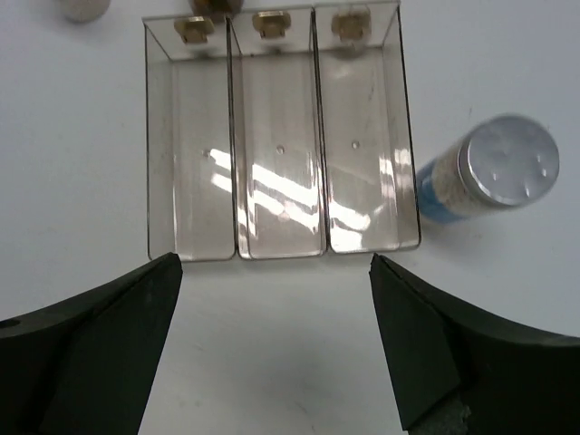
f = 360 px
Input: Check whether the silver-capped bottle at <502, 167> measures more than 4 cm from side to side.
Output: yes
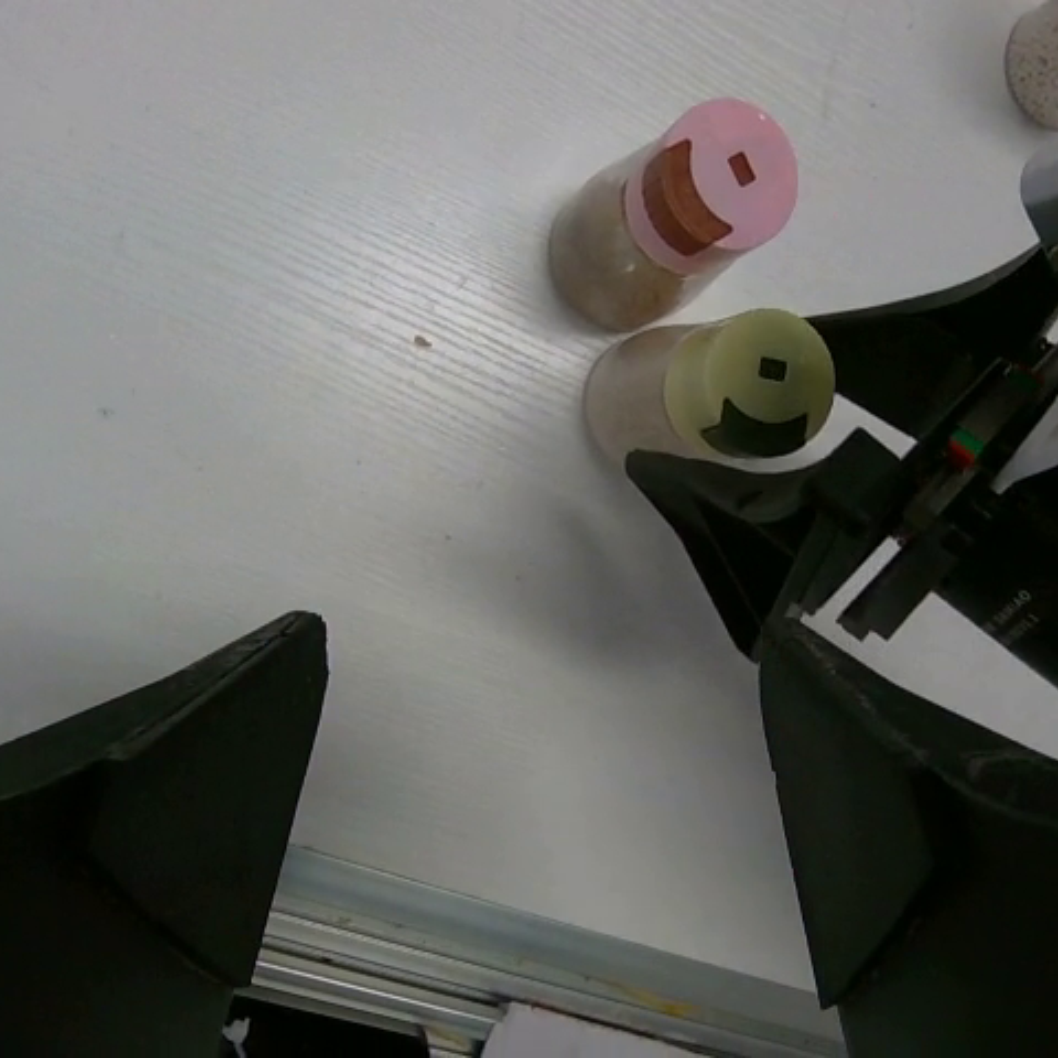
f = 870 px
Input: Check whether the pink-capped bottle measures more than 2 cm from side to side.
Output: yes
